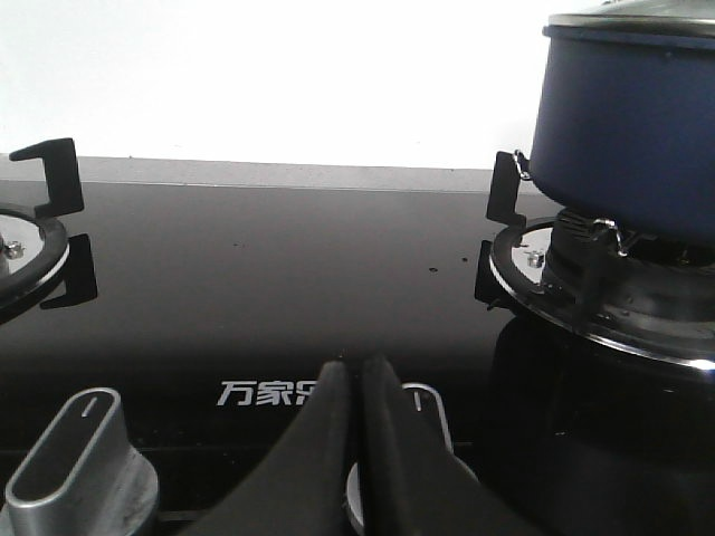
need to line up on the lid at column 666, row 21, how much each way
(Unit: inches) -> 5 inches right and 3 inches up, roughly.
How deep is the lid at column 666, row 21 relative to the fingertips, in the gripper's pointing direction in inches? -> Looks like 5 inches.
